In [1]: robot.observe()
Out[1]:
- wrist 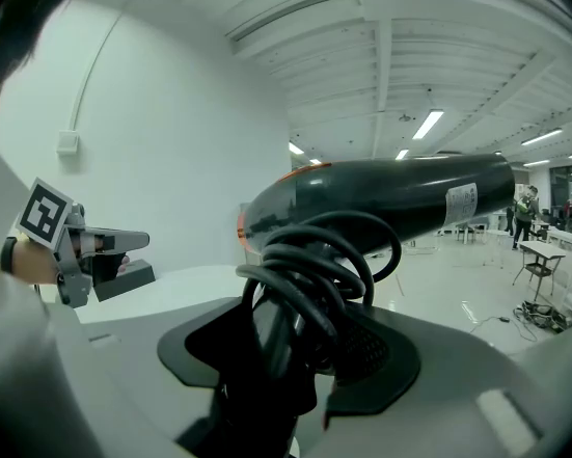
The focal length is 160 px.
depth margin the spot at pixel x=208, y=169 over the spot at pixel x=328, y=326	805 mm
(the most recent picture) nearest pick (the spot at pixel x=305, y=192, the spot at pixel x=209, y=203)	the spot at pixel x=305, y=192
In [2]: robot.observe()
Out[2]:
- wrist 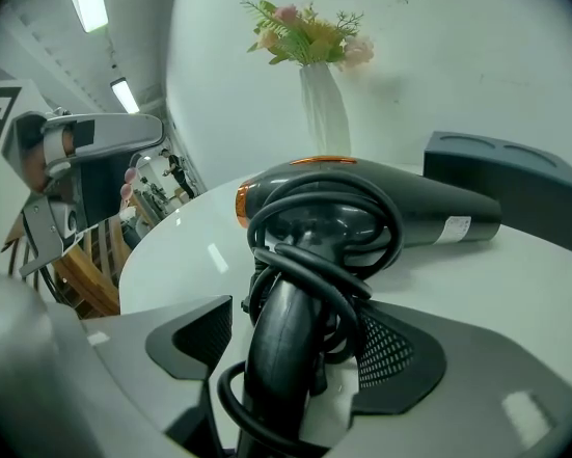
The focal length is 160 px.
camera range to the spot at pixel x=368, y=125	279 mm
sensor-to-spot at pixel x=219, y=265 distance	220 mm
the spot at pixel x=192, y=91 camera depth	885 mm
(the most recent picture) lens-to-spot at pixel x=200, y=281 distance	203 mm
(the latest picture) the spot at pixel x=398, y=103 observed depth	205 mm
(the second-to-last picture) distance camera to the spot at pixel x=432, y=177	97 mm
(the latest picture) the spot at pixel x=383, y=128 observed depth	258 mm
